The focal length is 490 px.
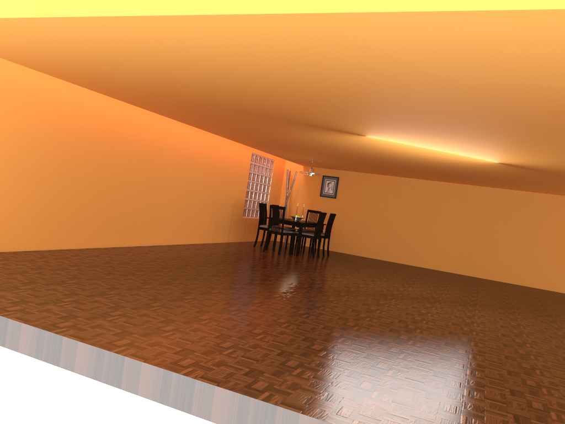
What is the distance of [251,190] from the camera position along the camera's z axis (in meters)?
9.56

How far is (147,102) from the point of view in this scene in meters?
5.19

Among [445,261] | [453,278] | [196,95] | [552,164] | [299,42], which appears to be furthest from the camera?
[445,261]

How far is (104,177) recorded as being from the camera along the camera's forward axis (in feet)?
19.2

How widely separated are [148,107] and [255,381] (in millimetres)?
4024

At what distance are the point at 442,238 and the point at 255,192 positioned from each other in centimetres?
377

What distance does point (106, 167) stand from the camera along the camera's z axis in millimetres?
5882

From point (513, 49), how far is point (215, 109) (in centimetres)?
327

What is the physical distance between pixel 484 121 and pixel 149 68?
257 cm

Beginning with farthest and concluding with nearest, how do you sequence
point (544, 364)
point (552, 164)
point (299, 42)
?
point (552, 164)
point (544, 364)
point (299, 42)

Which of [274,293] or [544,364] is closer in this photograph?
[544,364]

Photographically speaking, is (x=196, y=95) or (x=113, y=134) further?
(x=113, y=134)

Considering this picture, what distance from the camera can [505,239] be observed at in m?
9.08

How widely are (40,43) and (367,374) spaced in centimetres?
304

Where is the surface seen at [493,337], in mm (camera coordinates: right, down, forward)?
(1795, 1068, 4161)

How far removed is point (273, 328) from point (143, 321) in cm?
88

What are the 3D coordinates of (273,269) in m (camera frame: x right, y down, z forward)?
(-0.12, 0.74, 6.29)

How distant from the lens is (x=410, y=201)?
9762mm

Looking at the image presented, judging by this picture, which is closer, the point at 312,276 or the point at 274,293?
the point at 274,293

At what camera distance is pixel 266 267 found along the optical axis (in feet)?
21.0

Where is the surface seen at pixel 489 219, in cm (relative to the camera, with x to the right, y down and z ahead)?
(389, 14, 919)

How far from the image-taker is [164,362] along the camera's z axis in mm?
2453

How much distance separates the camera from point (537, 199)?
890 centimetres
